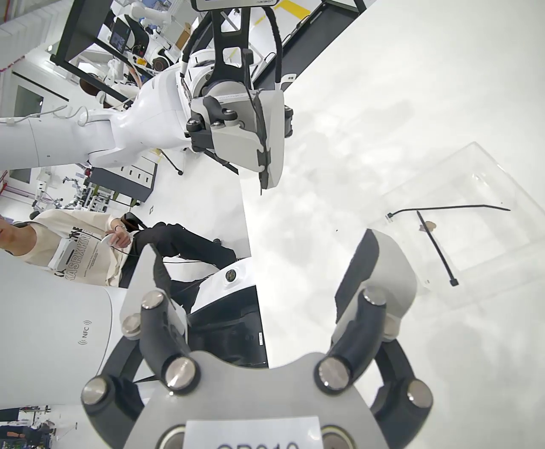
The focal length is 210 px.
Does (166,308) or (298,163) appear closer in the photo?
(166,308)

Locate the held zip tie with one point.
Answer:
[260,186]

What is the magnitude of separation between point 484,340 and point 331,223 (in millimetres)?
179

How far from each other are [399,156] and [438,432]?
265mm

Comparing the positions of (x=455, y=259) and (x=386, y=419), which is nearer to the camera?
(x=386, y=419)

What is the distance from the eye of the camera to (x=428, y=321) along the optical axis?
17.8cm

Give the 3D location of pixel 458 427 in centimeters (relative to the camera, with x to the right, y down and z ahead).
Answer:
(14.8, 15.6, 14.1)

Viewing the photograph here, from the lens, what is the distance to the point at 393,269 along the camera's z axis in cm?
7.8

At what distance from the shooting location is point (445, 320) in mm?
170

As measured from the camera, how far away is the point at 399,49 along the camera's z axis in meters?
0.279

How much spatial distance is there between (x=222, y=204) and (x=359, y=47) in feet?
4.537

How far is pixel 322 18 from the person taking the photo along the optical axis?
75.3 cm

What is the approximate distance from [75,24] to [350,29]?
0.774 m

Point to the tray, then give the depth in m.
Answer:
[490, 161], 0.178 m

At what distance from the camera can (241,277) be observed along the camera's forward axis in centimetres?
64.7

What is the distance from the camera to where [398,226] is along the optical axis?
0.716ft

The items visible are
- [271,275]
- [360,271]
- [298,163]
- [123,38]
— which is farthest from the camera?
[123,38]

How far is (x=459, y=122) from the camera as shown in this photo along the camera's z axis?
0.671 feet

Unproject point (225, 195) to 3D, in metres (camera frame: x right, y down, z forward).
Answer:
(-0.349, -0.233, 1.621)
